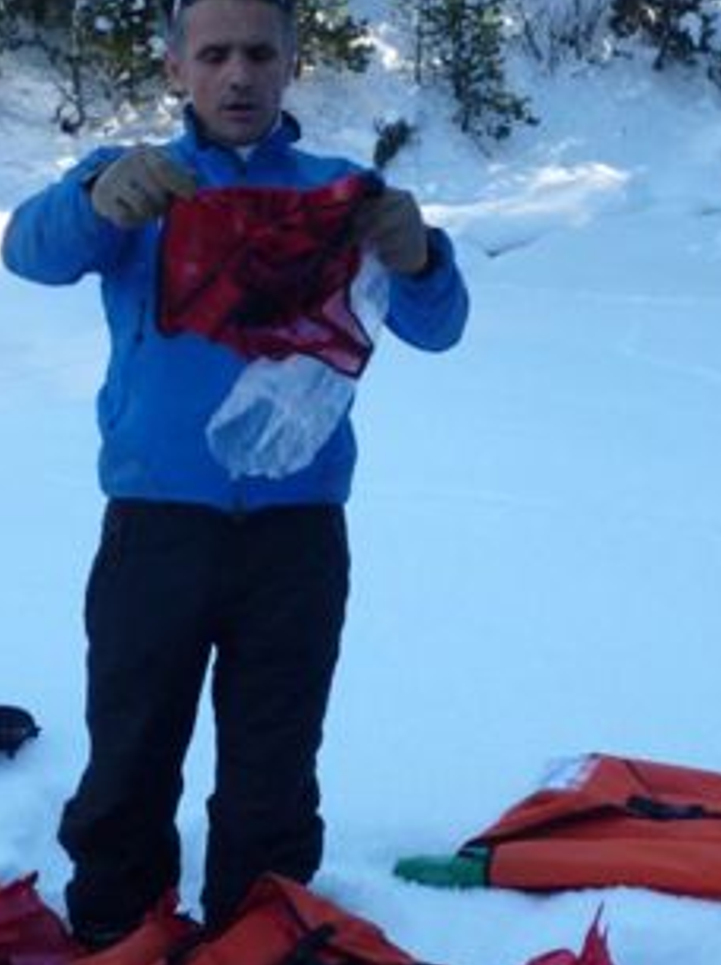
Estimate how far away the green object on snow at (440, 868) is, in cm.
279.1
